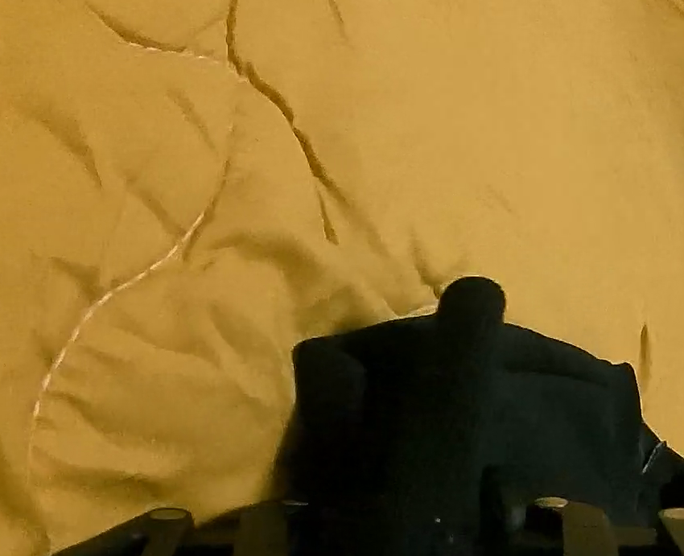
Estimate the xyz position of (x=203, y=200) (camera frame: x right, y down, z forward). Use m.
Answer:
(-0.030, -0.017, 0.125)

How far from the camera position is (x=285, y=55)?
0.505ft

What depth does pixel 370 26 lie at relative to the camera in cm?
19.2

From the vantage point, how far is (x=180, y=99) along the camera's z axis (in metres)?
0.124

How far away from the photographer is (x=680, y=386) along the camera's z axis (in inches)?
21.10

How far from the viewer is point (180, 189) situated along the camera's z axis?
12.0cm

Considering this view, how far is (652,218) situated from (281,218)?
0.556 m

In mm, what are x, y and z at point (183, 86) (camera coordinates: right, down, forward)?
(-36, -42, 125)

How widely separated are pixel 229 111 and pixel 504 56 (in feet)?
0.689

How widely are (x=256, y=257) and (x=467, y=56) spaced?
16.9cm

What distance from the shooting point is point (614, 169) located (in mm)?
469

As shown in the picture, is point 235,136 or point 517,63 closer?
point 235,136

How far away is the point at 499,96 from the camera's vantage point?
0.276 metres

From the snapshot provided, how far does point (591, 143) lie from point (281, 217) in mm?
351

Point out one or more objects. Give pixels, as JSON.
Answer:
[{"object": "bedspread", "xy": [106, 120]}, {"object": "garment", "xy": [468, 393]}]

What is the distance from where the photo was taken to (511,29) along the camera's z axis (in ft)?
1.047
